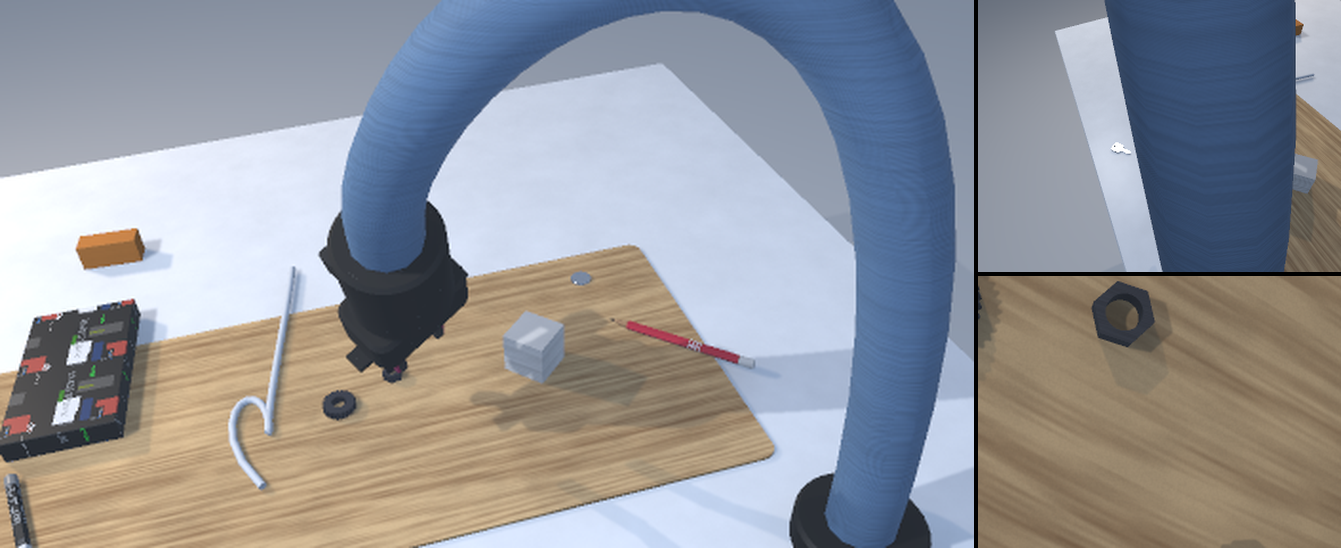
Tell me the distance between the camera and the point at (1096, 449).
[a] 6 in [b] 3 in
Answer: [a] 6 in
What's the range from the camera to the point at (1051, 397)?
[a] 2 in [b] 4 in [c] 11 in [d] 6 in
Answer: [d] 6 in
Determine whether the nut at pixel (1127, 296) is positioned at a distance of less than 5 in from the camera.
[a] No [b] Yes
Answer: [a] No
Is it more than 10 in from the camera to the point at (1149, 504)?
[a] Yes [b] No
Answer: [b] No
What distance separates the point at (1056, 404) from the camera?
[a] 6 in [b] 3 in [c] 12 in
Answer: [a] 6 in
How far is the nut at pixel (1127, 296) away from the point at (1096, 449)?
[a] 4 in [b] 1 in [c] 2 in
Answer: [c] 2 in
